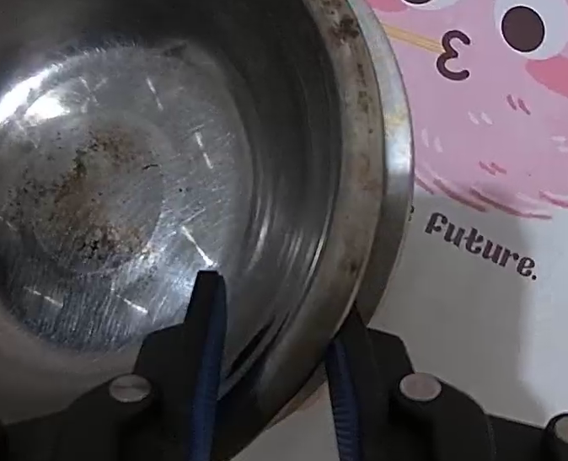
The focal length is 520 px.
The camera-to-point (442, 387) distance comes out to 0.079 m.
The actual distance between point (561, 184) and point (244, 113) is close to 0.119 m.
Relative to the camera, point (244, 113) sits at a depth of 0.152 m.
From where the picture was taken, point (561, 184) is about 0.172 m away.
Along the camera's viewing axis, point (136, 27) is 0.156 m out.
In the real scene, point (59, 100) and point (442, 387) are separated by 0.153 m, point to point.
